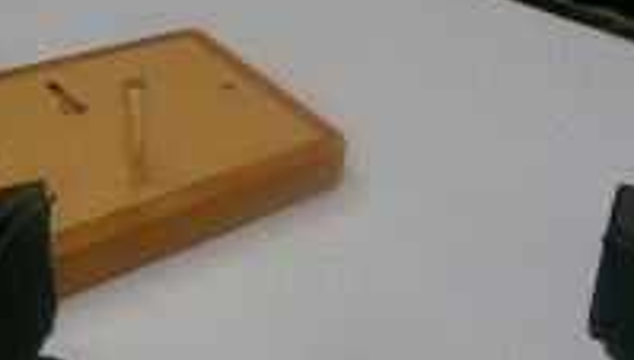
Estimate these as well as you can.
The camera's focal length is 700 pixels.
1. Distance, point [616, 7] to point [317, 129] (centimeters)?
174.2
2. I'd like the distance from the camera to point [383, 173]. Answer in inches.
12.0
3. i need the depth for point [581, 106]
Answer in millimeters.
377
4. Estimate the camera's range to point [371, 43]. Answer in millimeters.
409
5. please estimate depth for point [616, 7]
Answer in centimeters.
180.8
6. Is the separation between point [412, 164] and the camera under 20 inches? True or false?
True
